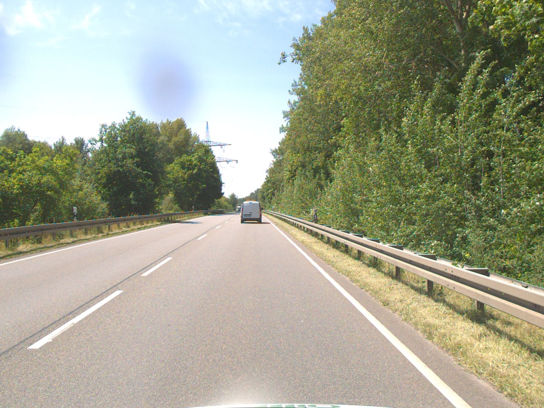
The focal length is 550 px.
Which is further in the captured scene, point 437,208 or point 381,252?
point 437,208

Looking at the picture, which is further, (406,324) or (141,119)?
(141,119)

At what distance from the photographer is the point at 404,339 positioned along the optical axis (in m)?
6.36

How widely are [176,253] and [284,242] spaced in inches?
241

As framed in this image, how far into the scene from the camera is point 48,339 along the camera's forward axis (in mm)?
6122

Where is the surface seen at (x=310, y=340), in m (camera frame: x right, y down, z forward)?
(0.44, 1.49, 6.31)

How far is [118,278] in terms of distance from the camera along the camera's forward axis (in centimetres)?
1105

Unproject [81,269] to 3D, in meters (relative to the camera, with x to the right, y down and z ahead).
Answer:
(-4.34, 1.42, 12.50)

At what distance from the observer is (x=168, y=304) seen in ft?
27.2

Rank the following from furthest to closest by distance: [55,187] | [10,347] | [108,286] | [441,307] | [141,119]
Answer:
[141,119] > [55,187] > [108,286] > [441,307] > [10,347]

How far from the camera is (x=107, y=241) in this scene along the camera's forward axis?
21585 mm

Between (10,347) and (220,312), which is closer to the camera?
(10,347)

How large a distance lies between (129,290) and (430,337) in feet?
18.0

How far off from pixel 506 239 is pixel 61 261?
10564mm

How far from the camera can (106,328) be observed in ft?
22.0

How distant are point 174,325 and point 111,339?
3.10 feet

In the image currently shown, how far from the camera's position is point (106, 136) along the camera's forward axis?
1810 inches

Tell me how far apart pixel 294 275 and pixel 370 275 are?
1.60 m

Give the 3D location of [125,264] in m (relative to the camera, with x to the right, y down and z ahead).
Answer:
(-3.67, 1.44, 13.75)

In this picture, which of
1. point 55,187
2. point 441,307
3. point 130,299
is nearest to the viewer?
point 441,307

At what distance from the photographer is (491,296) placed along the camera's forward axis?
19.3 feet

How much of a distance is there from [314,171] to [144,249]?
126 feet

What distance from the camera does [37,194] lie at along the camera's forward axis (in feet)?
77.1
